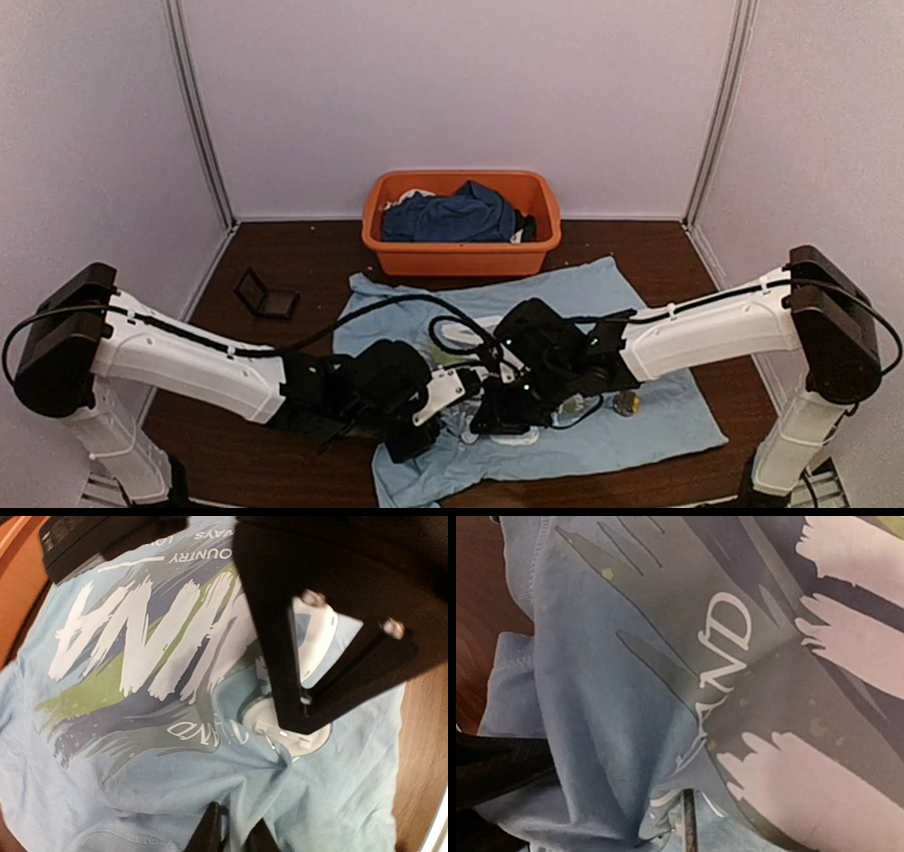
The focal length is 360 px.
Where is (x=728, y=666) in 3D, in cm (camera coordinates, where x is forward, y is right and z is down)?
(10.3, 1.4, -0.5)

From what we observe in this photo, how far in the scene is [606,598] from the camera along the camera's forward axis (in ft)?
0.337

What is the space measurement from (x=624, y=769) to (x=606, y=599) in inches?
1.95

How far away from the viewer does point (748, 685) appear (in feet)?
0.324

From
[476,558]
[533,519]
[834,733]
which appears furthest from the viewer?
[476,558]

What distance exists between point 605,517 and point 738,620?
5.2 cm

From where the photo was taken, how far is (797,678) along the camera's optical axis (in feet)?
0.293

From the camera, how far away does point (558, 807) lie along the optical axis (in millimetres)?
95

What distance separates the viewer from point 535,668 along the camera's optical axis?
0.325 ft

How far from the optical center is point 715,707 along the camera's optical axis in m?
0.106

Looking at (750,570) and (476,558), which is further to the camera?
(476,558)

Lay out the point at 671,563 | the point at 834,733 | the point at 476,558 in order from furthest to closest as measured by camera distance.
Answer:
the point at 476,558
the point at 671,563
the point at 834,733

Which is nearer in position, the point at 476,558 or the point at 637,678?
the point at 637,678

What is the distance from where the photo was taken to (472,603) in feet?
0.819

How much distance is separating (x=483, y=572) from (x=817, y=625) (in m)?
0.240

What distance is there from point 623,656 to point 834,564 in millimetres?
64

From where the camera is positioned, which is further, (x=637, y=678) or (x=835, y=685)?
(x=637, y=678)

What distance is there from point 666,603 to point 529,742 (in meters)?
0.058

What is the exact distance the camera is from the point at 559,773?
9.3 centimetres

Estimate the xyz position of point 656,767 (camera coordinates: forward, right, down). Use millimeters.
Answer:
(107, -7, 25)

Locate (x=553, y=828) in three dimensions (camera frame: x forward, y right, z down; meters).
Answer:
(0.092, -0.036, 0.041)

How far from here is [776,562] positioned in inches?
3.71
